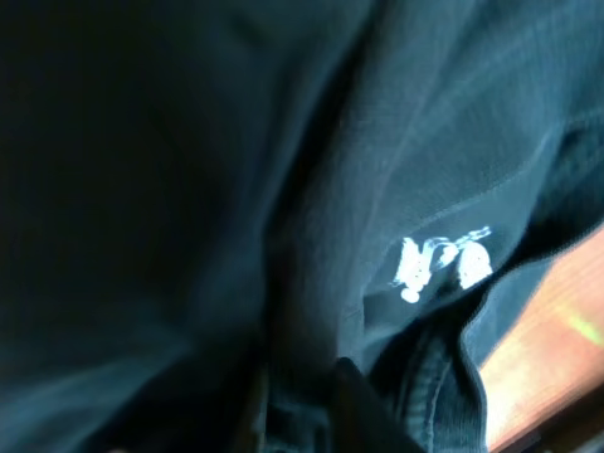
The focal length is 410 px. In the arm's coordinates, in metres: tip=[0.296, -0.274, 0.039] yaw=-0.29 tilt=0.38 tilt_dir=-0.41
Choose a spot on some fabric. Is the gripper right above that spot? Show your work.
Fabric: pixel (225, 145)
Spot straight below the gripper: (251, 278)
Error right in the picture ≈ -0.004 m
Error up in the picture ≈ 0.042 m
Picture right, in the arm's axes = (cos(yaw), sin(yaw)) = (cos(-0.29), sin(-0.29)) = (0.958, -0.286)
Picture up, in the arm's axes = (-sin(yaw), cos(yaw)) = (0.286, 0.958)
Move = error right × picture right + error up × picture up = -0.004 × (0.958, -0.286) + 0.042 × (0.286, 0.958) = (0.008, 0.041) m
Goal = tip + move = (0.296, -0.274) + (0.008, 0.041) = (0.304, -0.233) m
Distance to move = √(0.008² + 0.041²) = 0.042 m
Lined up (within 0.02 m)? 0.042 ≥ 0.02, so no
